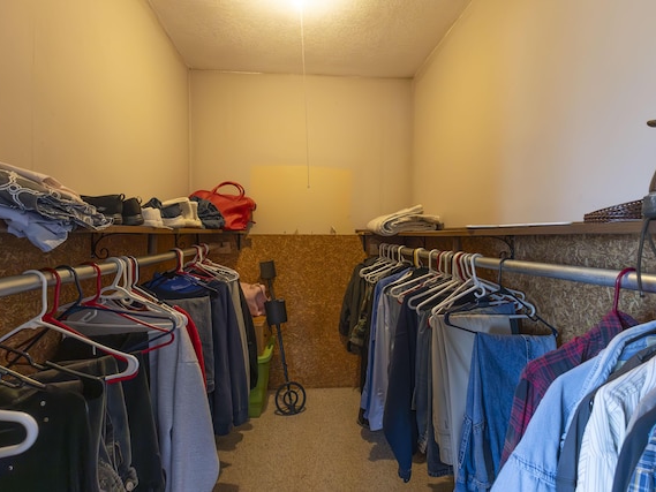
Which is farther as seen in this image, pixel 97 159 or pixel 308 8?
pixel 308 8

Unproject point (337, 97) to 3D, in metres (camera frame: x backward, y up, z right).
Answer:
(-2.81, 1.15, 0.07)

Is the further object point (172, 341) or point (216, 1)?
point (216, 1)

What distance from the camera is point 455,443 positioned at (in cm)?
105

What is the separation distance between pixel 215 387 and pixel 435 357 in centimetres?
83

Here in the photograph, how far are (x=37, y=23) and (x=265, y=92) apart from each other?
1.77 meters

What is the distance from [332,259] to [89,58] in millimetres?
1860

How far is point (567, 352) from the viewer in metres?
0.77

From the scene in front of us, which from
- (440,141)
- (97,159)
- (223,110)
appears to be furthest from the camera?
(223,110)

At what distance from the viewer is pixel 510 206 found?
155 cm

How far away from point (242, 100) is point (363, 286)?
1685 mm

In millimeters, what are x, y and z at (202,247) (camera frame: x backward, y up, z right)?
(-2058, -7, -717)

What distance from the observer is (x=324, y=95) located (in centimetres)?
280

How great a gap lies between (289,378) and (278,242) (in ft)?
3.39

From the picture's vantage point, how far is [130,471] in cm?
85

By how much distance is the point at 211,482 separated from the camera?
1070mm

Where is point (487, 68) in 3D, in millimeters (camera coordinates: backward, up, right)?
(-1727, 840, 752)

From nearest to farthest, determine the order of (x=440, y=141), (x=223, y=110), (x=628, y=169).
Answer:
(x=628, y=169), (x=440, y=141), (x=223, y=110)

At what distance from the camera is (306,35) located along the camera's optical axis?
2245 millimetres

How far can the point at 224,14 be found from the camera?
2.03m

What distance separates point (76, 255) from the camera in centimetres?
131

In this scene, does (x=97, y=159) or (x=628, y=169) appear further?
(x=97, y=159)

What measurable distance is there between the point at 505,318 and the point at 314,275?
1.73m
